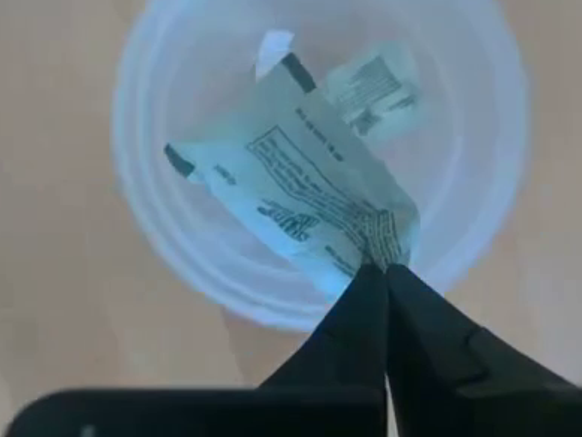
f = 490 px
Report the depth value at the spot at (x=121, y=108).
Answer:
About 19.6 centimetres.
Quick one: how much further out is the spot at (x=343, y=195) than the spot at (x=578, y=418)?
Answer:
About 8.0 centimetres.
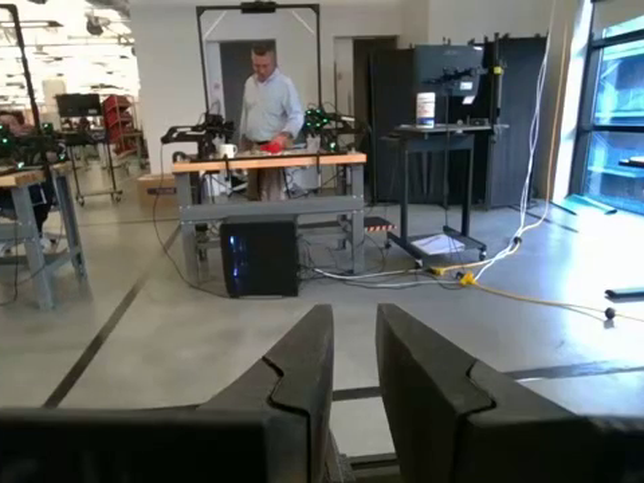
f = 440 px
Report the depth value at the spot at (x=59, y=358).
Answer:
About 205.3 centimetres.
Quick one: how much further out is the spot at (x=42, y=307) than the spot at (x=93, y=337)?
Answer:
About 35.3 centimetres.
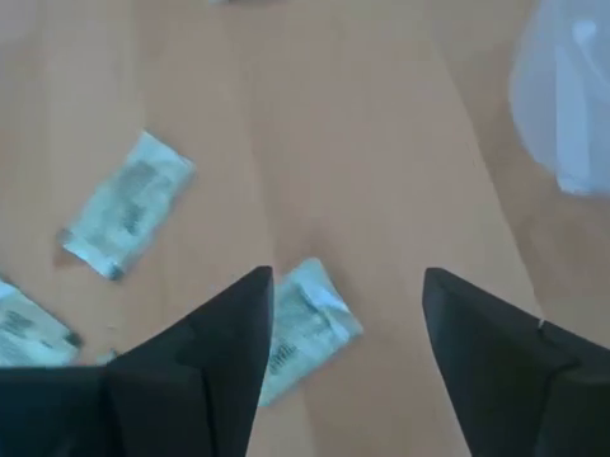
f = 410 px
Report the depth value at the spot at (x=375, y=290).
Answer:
About 16.0 centimetres.
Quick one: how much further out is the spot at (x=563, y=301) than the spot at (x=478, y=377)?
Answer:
About 7.1 centimetres.
